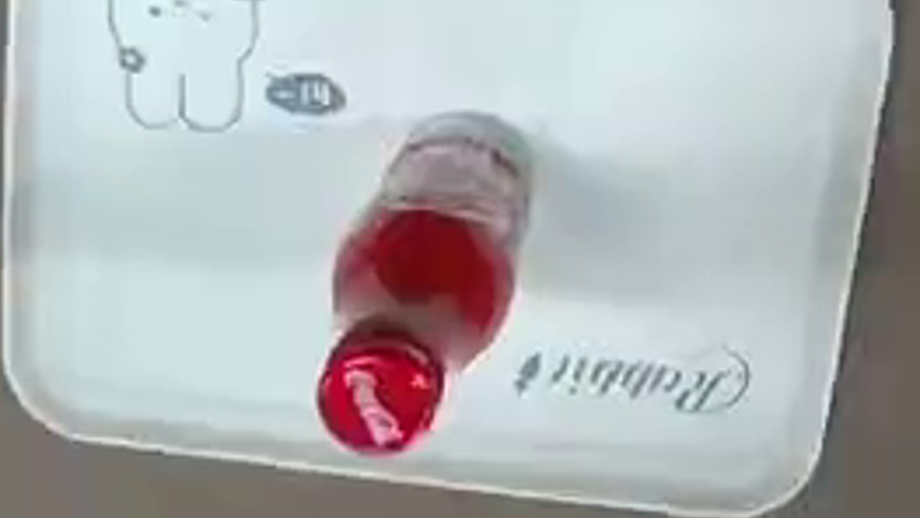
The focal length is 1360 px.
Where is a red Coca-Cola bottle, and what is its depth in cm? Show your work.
Location: (428, 257)
Opposite edges: (338, 268), (509, 301)
Size in pixels = √((509 - 338)² + (301 - 268)²) = 174 px
Physical size ≈ 4.9 cm
Distance from the camera = focal length × physical size / size in pixels = 1360 × 4.9 / 174 = 38.3 cm
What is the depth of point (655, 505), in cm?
52.1
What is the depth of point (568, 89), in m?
0.483
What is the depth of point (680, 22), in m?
0.476
